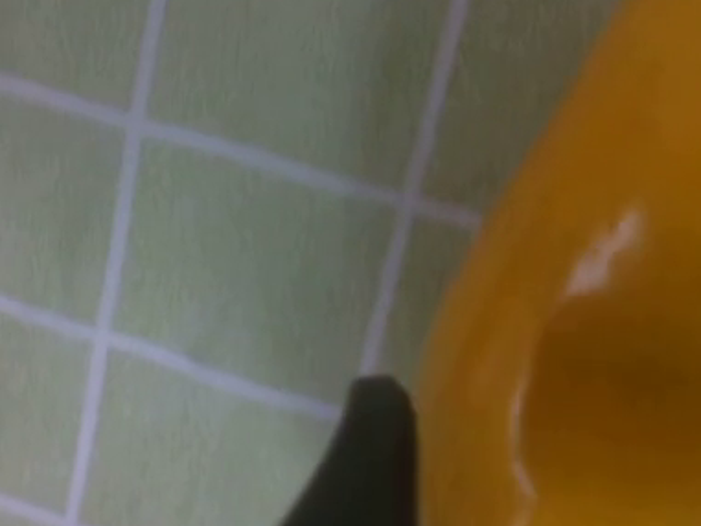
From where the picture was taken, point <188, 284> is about nineteen centimetres away.
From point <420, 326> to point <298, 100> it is four centimetres.
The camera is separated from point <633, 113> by twelve centimetres.
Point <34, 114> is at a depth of eighteen centimetres.
